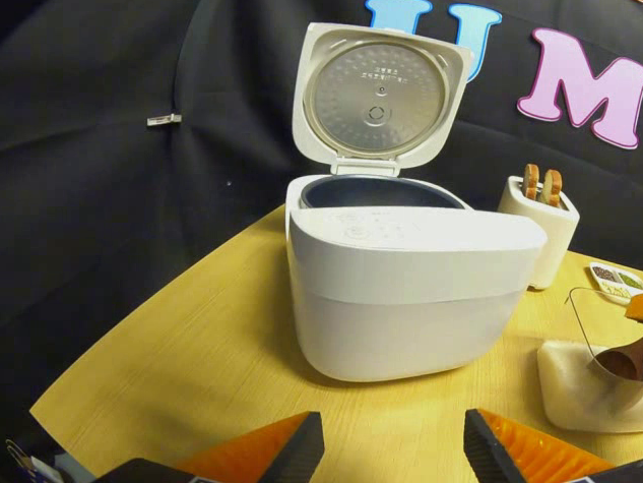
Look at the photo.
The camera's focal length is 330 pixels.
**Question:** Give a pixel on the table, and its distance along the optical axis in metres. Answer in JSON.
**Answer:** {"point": [195, 355], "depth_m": 0.332}

